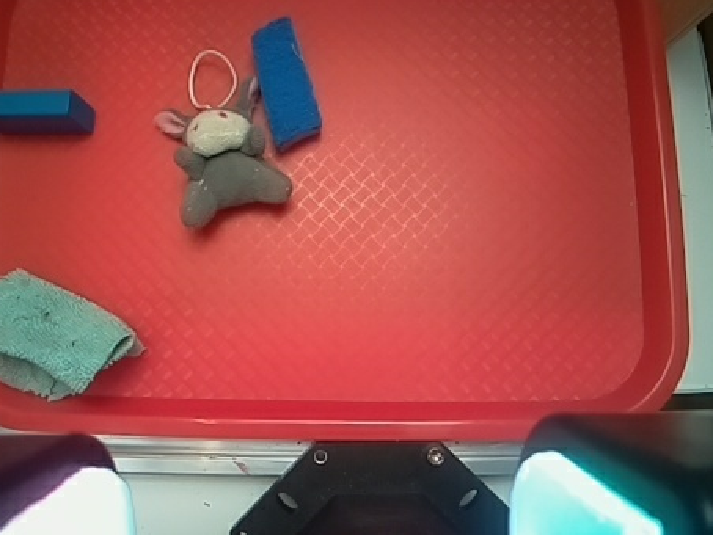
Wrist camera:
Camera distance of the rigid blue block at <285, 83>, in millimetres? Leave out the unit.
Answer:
301
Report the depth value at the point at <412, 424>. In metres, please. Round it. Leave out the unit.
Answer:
0.28
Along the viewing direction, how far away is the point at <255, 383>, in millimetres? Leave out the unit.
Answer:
289
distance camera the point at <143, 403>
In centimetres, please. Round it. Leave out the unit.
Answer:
28
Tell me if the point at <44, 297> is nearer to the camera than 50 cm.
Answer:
yep
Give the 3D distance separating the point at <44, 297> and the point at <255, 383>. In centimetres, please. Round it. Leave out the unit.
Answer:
12
